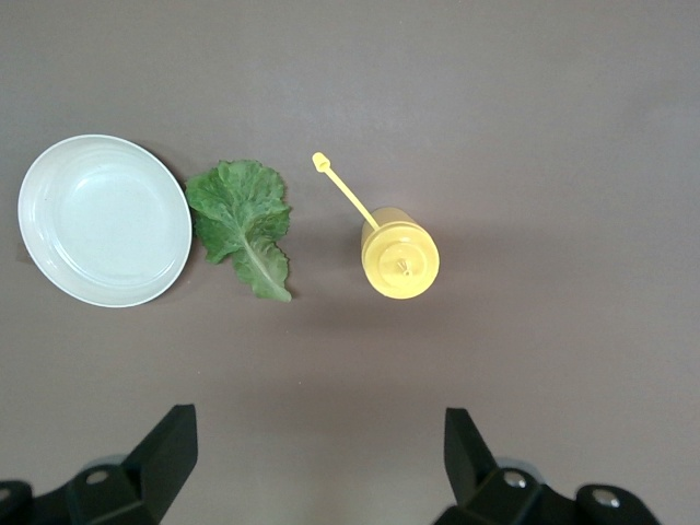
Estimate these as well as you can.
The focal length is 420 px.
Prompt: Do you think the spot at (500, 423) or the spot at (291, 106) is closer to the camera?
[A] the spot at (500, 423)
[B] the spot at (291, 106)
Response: [B]

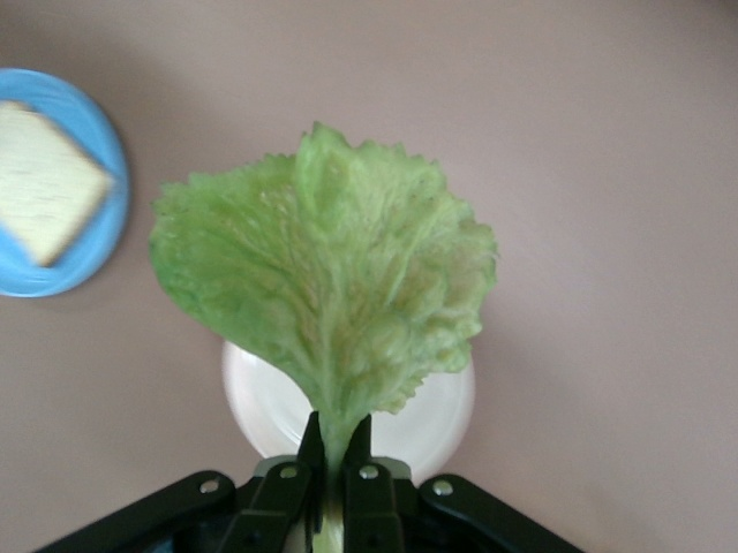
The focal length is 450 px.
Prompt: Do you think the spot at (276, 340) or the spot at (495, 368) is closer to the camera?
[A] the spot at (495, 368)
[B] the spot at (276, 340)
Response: [B]

